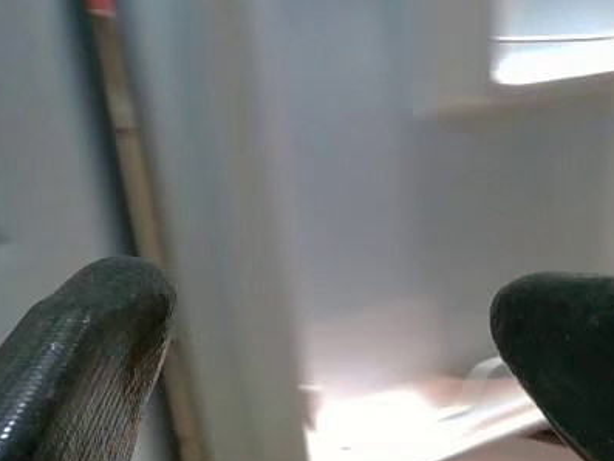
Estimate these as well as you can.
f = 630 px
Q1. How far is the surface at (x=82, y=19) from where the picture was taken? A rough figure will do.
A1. Roughly 33 cm

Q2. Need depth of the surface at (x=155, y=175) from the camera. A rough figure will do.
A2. Roughly 32 cm

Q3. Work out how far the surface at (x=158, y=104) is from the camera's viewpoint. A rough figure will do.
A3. Roughly 31 cm

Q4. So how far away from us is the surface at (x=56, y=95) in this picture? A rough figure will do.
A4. Roughly 34 cm

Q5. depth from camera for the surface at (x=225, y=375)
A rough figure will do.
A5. Roughly 35 cm

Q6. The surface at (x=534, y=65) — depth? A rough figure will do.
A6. Roughly 34 cm

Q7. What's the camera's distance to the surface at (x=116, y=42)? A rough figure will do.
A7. Roughly 32 cm

